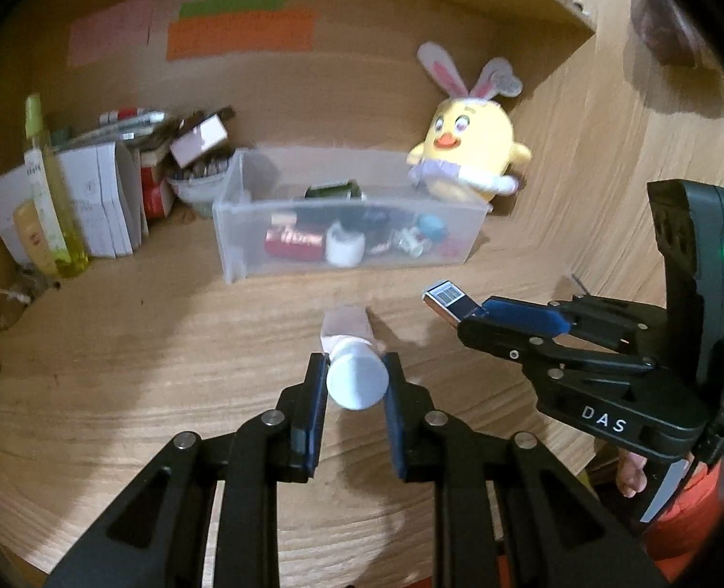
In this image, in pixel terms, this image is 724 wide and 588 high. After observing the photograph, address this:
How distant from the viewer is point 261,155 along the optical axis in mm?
313

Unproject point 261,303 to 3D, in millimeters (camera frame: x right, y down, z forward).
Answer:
(-84, 8, 236)

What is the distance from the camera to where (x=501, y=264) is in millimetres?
332

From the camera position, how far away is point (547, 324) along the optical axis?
0.151 meters

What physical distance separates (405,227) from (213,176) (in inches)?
9.25

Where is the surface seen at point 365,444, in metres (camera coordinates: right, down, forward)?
(0.002, 0.091, 0.160)

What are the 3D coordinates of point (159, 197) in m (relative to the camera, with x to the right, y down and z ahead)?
(-0.242, -0.116, 0.279)

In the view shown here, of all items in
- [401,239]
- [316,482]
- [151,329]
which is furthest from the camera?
[401,239]

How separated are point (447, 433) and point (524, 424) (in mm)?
154

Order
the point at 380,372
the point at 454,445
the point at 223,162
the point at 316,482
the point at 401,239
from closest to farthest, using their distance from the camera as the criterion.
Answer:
the point at 454,445
the point at 380,372
the point at 316,482
the point at 401,239
the point at 223,162

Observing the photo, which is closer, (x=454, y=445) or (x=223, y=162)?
(x=454, y=445)

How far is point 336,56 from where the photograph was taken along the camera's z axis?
324 millimetres

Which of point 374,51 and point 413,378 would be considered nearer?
point 413,378

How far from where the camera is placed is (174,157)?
0.279 m

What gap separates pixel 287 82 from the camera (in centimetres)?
33.1

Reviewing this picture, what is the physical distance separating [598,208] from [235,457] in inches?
17.15

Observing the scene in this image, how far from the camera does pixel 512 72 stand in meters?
0.333

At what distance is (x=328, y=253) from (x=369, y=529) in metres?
0.218

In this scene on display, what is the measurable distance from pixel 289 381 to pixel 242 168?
0.268 m

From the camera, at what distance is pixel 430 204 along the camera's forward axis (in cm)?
24.7

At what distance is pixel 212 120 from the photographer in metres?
0.278

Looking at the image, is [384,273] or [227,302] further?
[384,273]

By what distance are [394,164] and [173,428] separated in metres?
0.382
